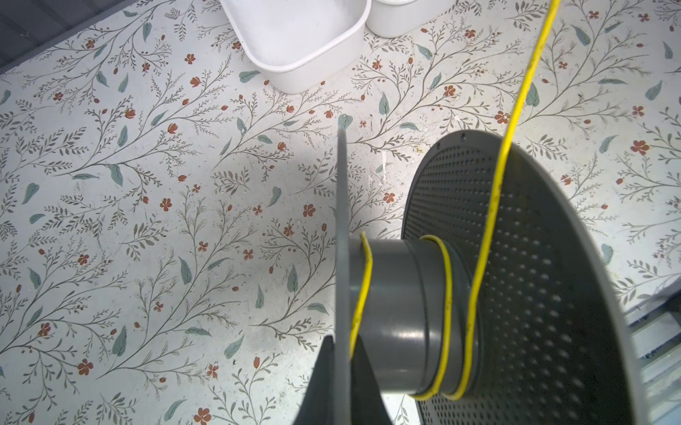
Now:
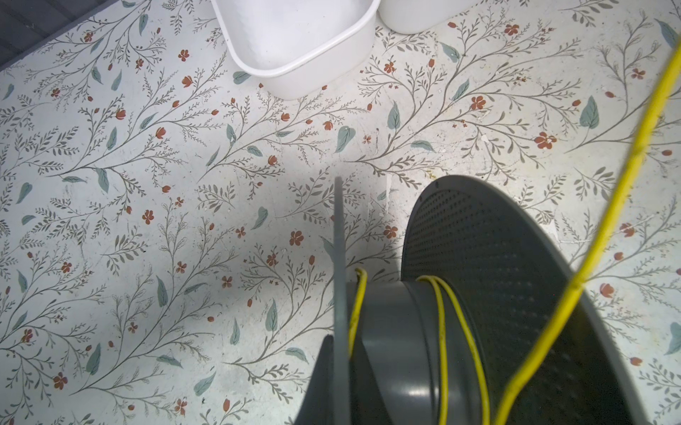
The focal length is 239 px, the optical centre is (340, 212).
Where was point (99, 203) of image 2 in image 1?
[113, 196]
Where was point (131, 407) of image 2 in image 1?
[162, 379]
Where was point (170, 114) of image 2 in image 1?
[181, 111]
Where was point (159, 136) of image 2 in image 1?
[171, 131]
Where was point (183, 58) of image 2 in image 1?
[190, 62]
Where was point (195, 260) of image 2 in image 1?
[216, 238]
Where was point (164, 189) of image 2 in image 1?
[180, 178]
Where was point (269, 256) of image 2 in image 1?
[285, 228]
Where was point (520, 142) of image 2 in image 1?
[484, 119]
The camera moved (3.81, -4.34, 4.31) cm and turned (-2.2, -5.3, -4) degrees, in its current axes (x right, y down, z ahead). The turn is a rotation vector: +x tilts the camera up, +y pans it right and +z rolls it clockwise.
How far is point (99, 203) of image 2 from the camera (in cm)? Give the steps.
In image 1: (113, 196)
Lens distortion: small
Without the rotation = (113, 196) rotated by (2.2, 5.3, 4) degrees = (153, 174)
Parallax in x = 153 - 99 = 54 px
Pixels from centre = 153 - 340 = -187 px
Depth = (focal length * move right - pixels from centre * move ahead) / parallax = (239 * 3.81 - (-187) * 4.31) / 54 = (910.59 - (-805.97)) / 54 = 1716.56 / 54 = 31.8 cm
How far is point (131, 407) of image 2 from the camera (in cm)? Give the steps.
In image 1: (162, 379)
Lens distortion: small, but non-square pixels can throw off triangulation
Depth ~ 26.9 cm
